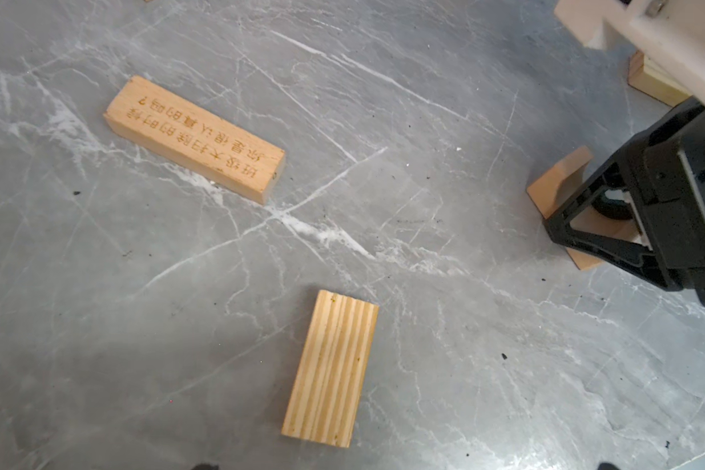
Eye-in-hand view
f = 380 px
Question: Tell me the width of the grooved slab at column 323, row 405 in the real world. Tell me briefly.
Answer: Around 2.9 centimetres, I'd say.

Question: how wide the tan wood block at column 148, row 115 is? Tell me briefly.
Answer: I'd estimate 2.7 centimetres.

